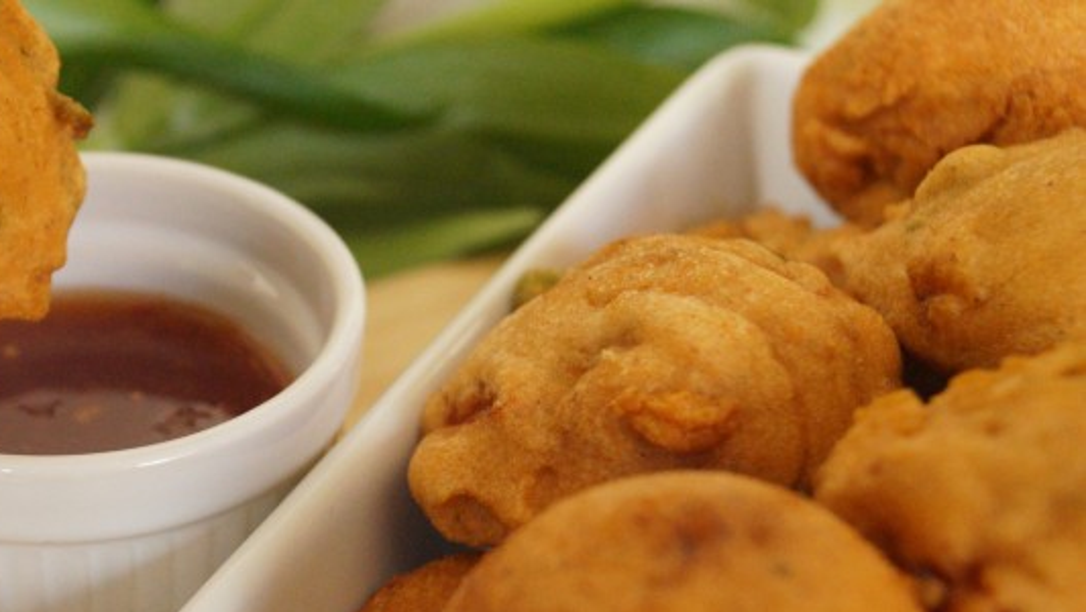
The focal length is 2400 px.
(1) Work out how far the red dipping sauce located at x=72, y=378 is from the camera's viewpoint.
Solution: About 30.7 cm.
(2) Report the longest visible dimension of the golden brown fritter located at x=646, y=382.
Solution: About 5.1 cm.
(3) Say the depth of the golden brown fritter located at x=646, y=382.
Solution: About 24.7 cm.
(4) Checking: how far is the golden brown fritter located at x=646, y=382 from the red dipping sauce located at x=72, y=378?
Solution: About 8.9 cm.
